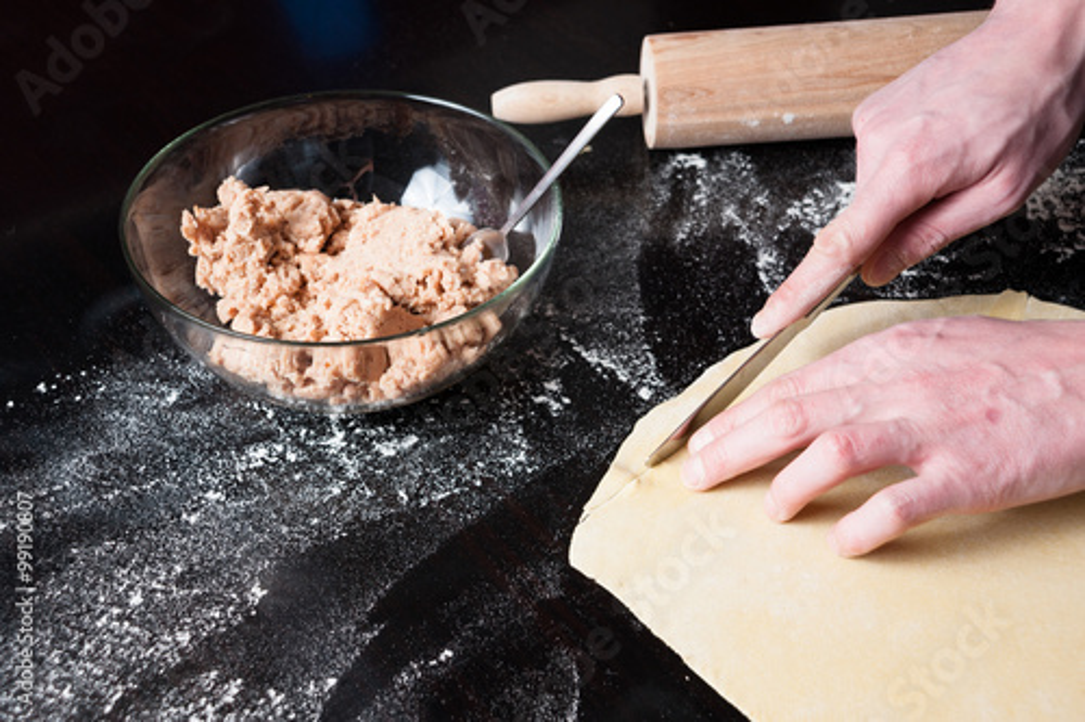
Input: How far back from the lens is the glass mixing bowl, in mm?
Output: 858 mm
Input: Tell me the width of the wooden rolling pin in the real world. In mm, please.
Output: 68 mm
Input: depth from camera for the metal spoon
In mm, please.
Output: 793 mm
Input: Please compare the metal knife and the wooden rolling pin and say which is nearer to the camera.
Output: The metal knife
Input: would the glass mixing bowl be more than 400 mm across
(Y/N)
Output: N
Input: How distant is the metal spoon at (543, 185) from the glass mixing bowl at (343, 170), in mm?
Output: 132 mm
